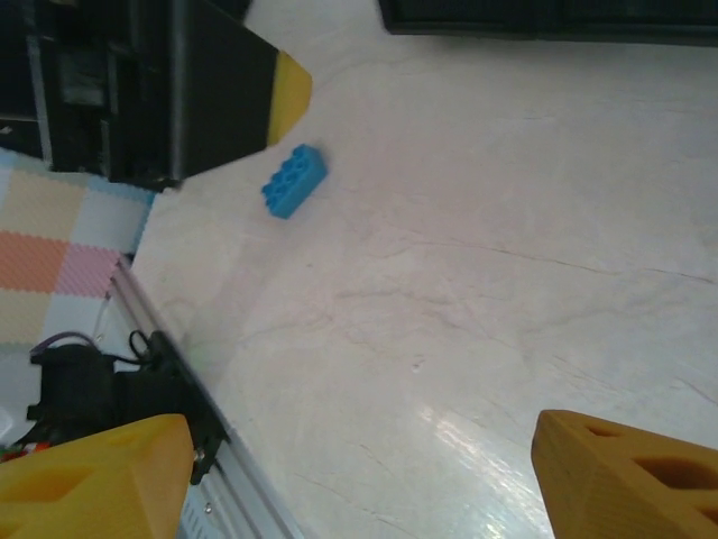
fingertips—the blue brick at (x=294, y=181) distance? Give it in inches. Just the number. 12.2
